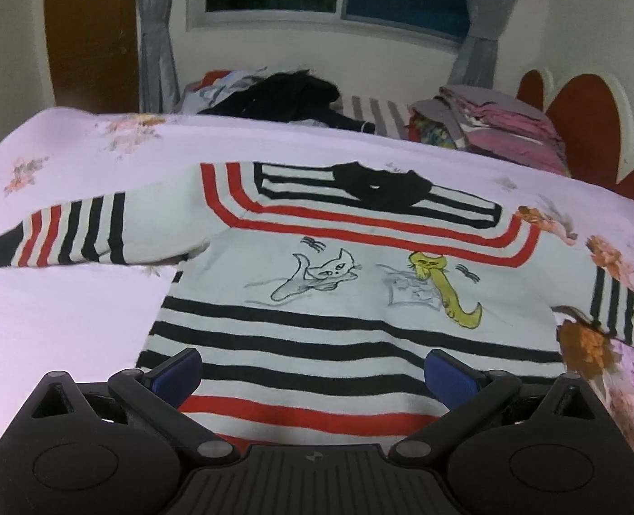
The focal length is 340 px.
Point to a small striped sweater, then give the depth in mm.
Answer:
[351, 274], 371 mm

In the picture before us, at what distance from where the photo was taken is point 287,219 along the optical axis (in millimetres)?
430

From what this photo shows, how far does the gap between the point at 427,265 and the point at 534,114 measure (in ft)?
3.866

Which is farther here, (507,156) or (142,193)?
(507,156)

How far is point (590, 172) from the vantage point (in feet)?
3.416

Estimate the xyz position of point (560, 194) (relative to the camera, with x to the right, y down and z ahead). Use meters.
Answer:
(0.524, -0.141, 0.580)

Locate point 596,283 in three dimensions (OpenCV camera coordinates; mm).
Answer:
(436, 34, 392)

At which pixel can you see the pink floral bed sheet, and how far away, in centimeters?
[57,311], 28.8 centimeters

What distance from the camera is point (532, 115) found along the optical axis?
1066mm

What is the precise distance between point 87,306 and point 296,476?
348mm

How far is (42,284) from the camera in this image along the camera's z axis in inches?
12.13

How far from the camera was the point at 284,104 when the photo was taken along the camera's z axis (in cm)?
122.0

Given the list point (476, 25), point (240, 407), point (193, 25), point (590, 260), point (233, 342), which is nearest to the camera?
point (240, 407)

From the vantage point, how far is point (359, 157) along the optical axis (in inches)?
22.71

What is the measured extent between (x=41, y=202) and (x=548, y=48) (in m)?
2.313

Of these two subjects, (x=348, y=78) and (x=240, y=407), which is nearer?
(x=240, y=407)

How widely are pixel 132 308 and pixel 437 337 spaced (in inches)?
12.28

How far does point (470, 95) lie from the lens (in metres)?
1.148

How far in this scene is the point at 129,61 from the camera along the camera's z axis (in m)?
1.672
